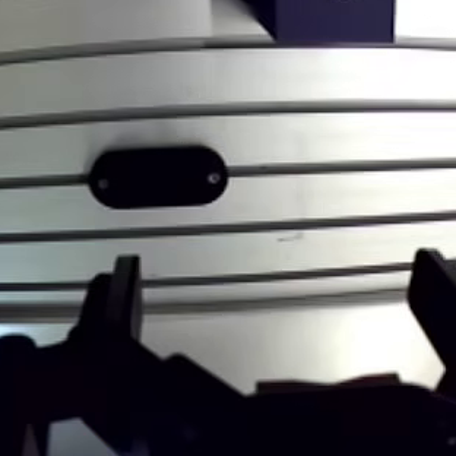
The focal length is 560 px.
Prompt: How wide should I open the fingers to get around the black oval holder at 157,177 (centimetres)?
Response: Best guess: 4.5 cm.

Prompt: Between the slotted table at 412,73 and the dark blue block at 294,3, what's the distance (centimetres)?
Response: My estimate is 14.2 cm.

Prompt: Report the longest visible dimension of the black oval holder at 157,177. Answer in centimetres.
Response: 10.6 cm.

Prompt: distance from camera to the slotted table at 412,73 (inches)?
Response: Approximately 15.4 in.

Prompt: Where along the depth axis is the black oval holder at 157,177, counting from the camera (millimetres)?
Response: Roughly 416 mm from the viewpoint.

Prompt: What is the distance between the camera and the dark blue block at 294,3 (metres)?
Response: It's about 0.302 m away.

